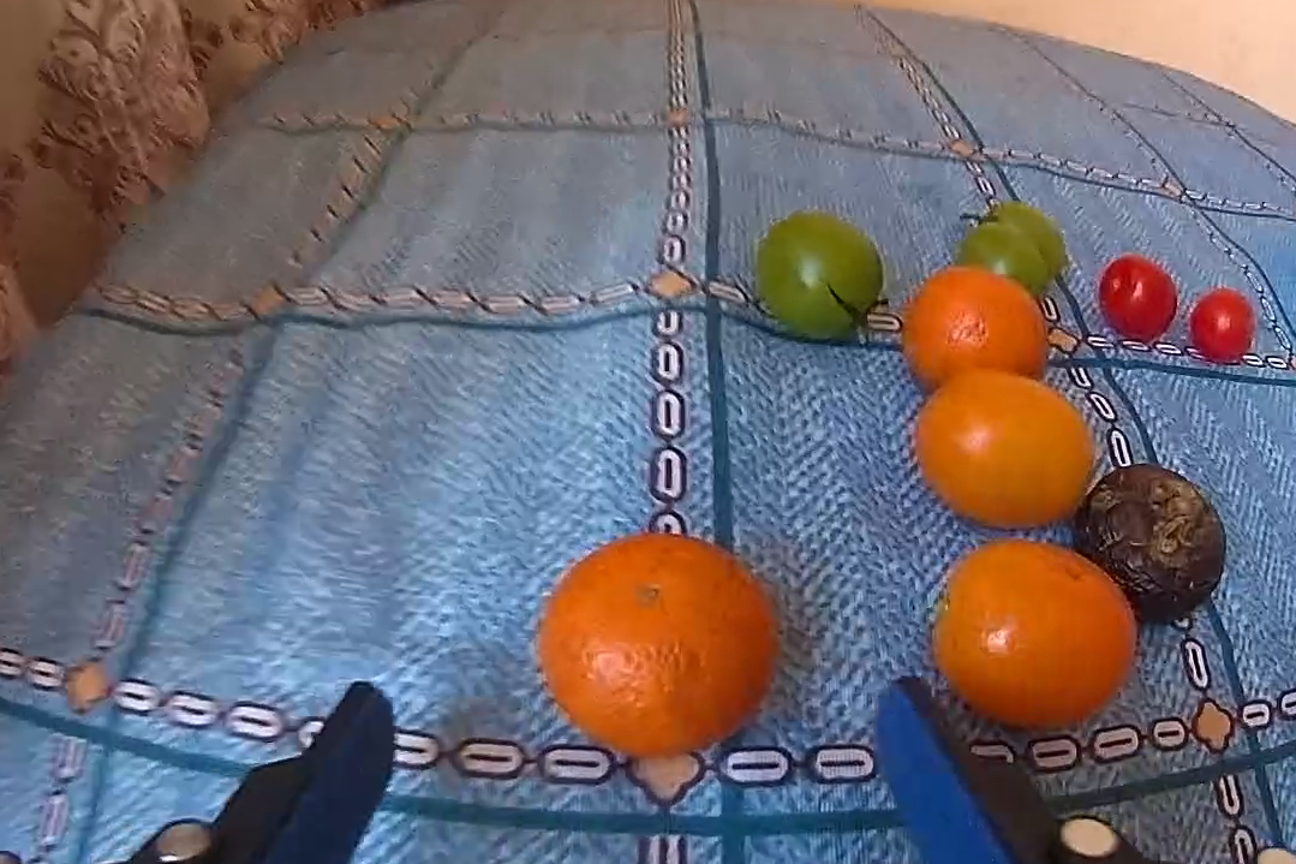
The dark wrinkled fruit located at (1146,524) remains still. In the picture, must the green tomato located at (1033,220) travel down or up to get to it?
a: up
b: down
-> b
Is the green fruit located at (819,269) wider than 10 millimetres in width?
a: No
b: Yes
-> b
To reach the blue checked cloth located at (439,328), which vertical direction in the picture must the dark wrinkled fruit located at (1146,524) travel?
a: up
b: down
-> a
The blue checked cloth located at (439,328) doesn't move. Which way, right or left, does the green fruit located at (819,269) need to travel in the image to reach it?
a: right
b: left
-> b
